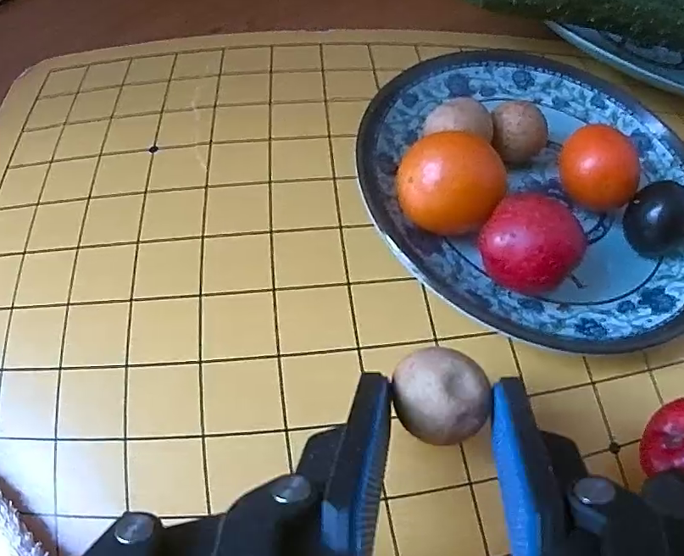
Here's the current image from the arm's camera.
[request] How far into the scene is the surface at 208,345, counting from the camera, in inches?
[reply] The surface at 208,345 has a depth from the camera of 6.0 in.
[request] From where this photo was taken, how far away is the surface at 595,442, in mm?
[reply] The range from the camera to the surface at 595,442 is 139 mm.
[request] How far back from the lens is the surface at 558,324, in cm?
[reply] The distance from the camera to the surface at 558,324 is 15.1 cm.
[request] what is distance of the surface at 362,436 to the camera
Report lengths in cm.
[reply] The surface at 362,436 sits 9.7 cm from the camera.
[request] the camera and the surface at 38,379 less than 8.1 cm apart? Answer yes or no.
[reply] no
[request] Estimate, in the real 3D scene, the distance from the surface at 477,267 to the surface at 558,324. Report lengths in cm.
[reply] Measured point to point, the surface at 477,267 and the surface at 558,324 are 3.2 cm apart.
